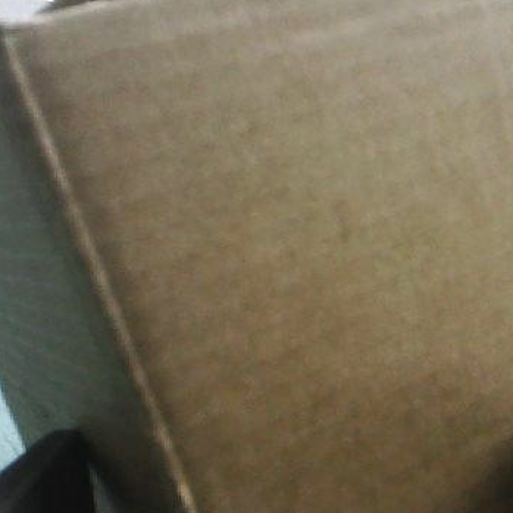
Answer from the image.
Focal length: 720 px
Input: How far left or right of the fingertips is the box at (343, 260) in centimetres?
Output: right: 0.3
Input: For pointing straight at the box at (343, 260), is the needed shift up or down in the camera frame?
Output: up
